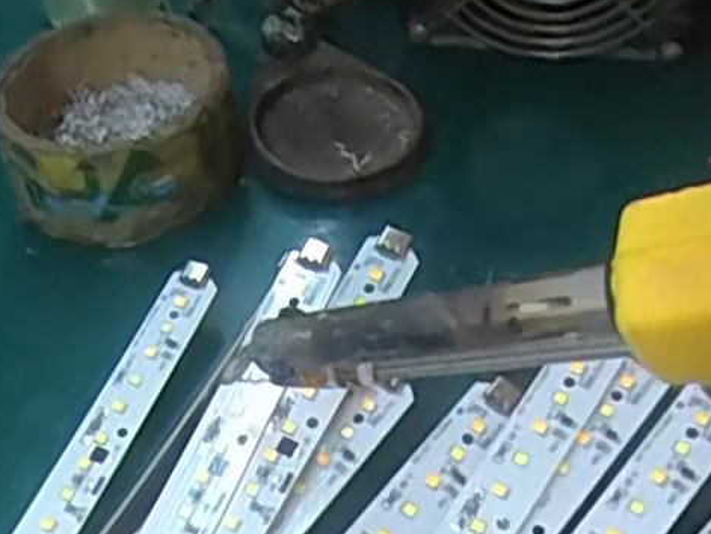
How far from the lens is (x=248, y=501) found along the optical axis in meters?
0.251

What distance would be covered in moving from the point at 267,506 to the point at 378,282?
70 mm

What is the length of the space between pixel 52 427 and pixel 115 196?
82mm

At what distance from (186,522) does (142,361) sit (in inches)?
2.73

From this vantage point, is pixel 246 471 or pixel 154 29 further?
pixel 154 29

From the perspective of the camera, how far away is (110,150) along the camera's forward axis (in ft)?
1.054

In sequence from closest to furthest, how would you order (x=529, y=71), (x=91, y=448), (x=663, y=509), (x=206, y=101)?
(x=663, y=509) < (x=91, y=448) < (x=206, y=101) < (x=529, y=71)

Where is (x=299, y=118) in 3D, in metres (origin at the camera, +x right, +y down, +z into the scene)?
(-0.022, -0.059, 0.382)

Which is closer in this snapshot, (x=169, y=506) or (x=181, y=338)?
(x=169, y=506)

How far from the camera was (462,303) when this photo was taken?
0.194 meters

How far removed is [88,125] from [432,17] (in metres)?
0.147

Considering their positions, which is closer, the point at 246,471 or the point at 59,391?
the point at 246,471

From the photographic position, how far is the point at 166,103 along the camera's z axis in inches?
15.01

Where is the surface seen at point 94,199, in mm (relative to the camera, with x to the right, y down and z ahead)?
(-91, -23, 335)

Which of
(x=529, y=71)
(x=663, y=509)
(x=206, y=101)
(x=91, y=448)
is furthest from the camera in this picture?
(x=529, y=71)

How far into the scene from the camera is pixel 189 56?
376mm

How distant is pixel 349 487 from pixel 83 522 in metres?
0.077

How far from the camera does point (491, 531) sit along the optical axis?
0.244m

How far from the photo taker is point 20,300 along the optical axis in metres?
0.338

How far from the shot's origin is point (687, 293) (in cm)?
15.8

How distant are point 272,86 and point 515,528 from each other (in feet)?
0.704

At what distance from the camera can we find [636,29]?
0.383 meters

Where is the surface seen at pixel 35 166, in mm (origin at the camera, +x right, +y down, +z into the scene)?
(-110, -34, 329)
